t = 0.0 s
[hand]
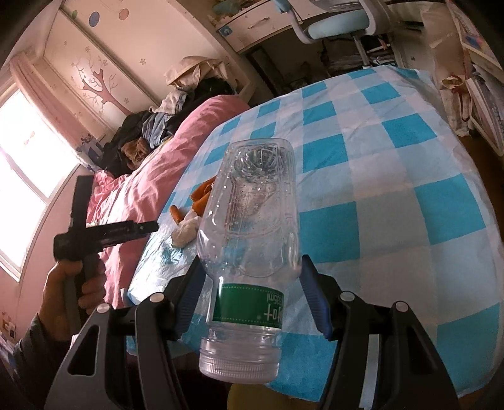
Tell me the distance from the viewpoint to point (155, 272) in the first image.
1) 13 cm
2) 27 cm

2

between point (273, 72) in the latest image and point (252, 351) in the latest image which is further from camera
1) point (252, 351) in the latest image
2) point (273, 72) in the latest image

2

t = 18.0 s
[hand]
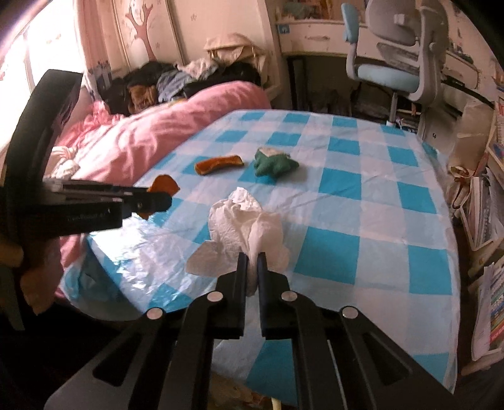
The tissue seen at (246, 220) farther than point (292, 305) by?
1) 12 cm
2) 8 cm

2

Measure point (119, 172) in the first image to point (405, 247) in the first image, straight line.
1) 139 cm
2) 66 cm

1

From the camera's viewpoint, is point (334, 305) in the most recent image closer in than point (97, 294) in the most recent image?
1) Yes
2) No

1

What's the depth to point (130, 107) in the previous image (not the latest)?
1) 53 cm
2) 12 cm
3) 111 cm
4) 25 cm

3

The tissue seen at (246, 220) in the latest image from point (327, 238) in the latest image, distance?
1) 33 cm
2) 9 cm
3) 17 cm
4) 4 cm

2

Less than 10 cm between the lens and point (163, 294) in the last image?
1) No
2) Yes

1

